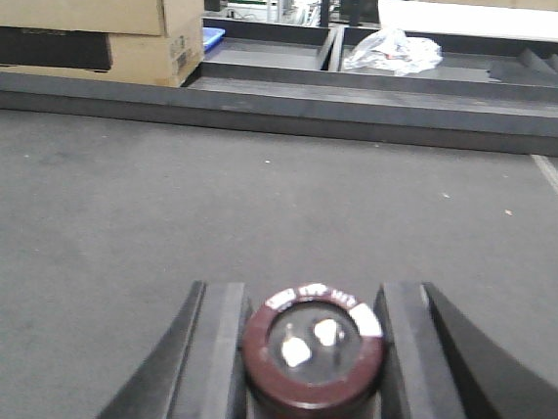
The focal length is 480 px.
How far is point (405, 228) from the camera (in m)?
0.68
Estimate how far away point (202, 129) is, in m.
0.92
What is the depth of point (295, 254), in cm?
62.3
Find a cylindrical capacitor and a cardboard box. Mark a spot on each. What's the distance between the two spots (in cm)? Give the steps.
Cylindrical capacitor: pixel (314, 344), depth ≈ 9.4 cm
Cardboard box: pixel (124, 24), depth ≈ 86.5 cm
Gap across the image ≈ 46.2 cm
Depth gap = 86.5 − 9.4 = 77.1 cm
Distance = √(gap across the image² + depth gap²) = √(46.2² + 77.1²) = 89.9 cm
